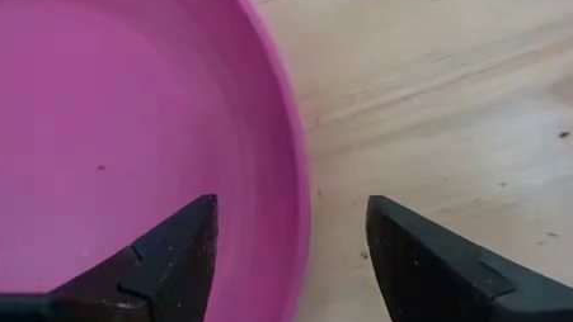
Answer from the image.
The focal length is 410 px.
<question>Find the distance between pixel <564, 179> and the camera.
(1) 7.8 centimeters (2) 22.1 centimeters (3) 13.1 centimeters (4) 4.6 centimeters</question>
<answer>3</answer>
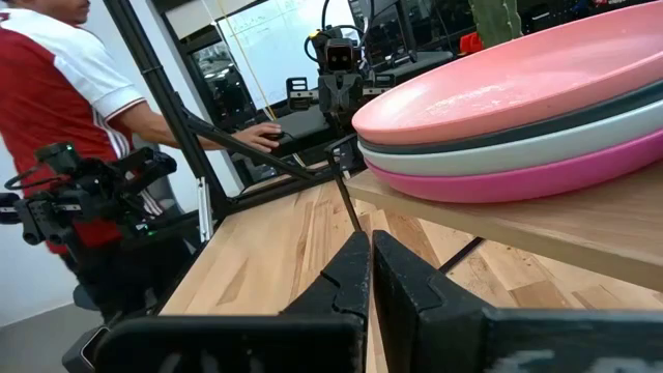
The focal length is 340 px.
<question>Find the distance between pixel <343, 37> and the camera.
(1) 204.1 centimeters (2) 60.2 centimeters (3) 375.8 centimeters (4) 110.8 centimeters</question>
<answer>2</answer>
